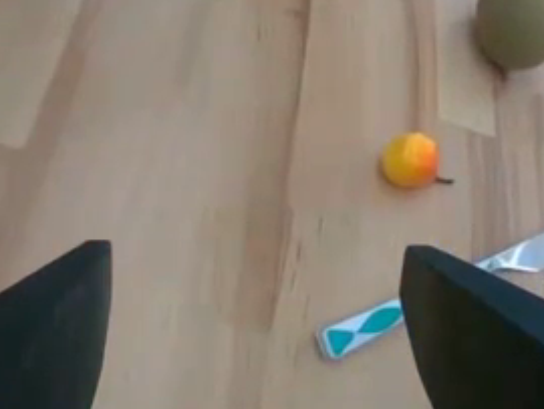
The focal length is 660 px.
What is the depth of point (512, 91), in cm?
44.4
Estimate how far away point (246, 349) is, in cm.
30.5
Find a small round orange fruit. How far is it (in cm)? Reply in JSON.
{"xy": [408, 162], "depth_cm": 36.2}
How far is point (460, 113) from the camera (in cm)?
41.9
